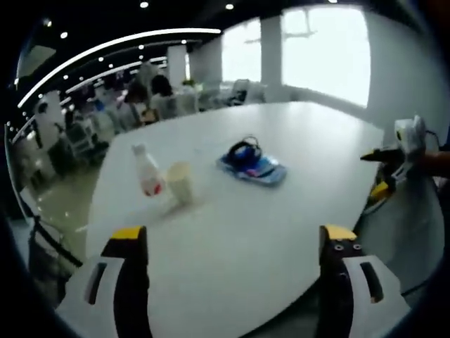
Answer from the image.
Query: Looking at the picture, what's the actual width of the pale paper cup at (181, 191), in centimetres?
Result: I'd put it at 5 cm.
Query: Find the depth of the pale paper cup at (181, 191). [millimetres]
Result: 318 mm or so.
